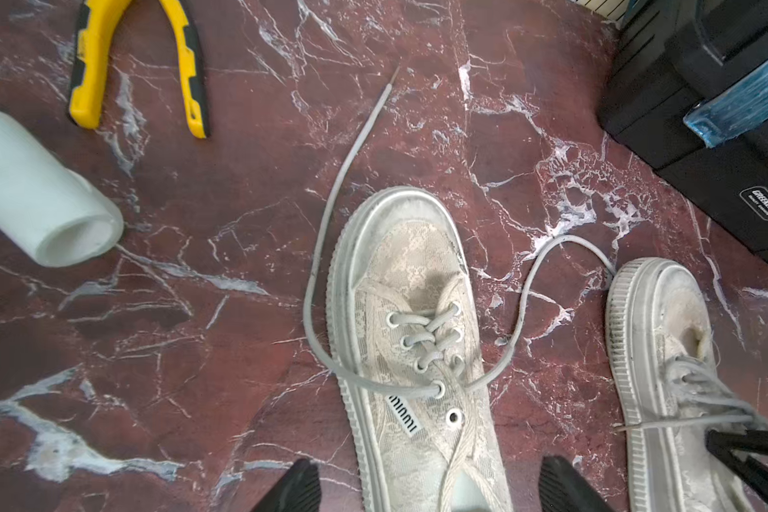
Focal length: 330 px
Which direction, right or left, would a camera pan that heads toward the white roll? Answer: Left
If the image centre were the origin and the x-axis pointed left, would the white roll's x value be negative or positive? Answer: Positive
